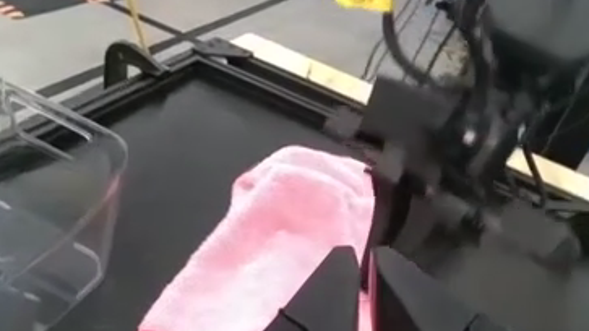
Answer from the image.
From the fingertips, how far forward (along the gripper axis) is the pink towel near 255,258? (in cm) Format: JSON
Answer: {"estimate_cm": 28.6}
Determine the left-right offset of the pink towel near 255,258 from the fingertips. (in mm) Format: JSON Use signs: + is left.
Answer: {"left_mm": 60}
